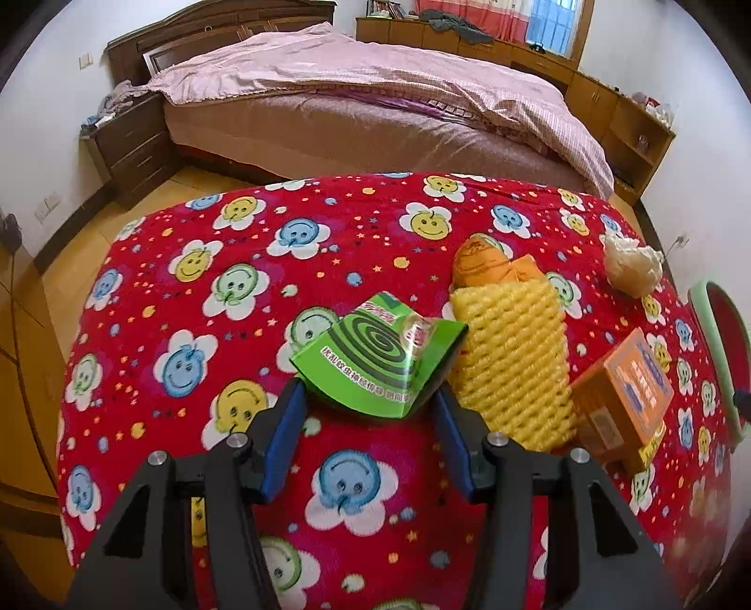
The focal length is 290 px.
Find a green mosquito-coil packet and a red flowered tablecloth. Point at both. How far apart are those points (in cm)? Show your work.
Green mosquito-coil packet: at (376, 352), depth ≈ 11.4 cm
Red flowered tablecloth: at (188, 291), depth ≈ 15.0 cm
Difference across the image ≈ 11.7 cm
Depth difference = 15.0 − 11.4 = 3.6 cm
Distance = √(difference across the image² + depth difference²) = √(11.7² + 3.6²) = 12.2 cm
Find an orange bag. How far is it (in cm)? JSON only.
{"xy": [484, 263], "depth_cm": 14.1}
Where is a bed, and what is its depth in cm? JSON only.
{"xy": [376, 103], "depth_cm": 64.9}
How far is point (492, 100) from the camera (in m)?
0.540
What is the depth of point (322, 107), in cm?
68.5
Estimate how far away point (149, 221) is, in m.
0.186
